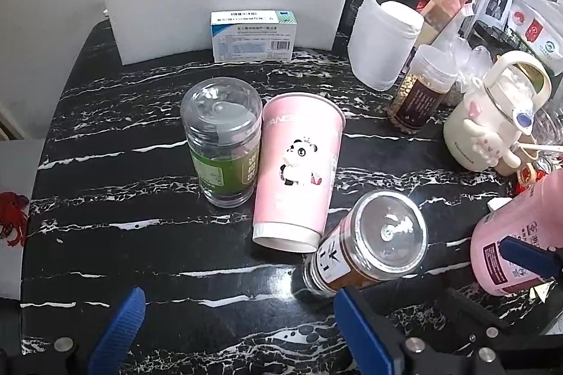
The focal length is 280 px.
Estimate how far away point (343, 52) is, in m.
0.40
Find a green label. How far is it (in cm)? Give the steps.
Pixel: (229, 176)
Opposite edges: (196, 172), (256, 169)
Span in the image = sqrt((256 - 196)**2 + (172 - 169)**2) = 60 px
Physical span ~ 5.1 cm
Distance from the camera = focal length * physical span / span in the image = 280 * 5.1 / 60 = 23.8 cm
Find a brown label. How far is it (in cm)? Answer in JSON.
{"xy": [421, 102], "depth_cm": 27.6}
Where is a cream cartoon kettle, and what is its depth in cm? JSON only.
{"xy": [472, 138], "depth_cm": 25.5}
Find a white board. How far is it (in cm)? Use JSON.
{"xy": [168, 9], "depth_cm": 31.8}
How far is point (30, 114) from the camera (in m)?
0.68
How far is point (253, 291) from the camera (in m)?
0.26
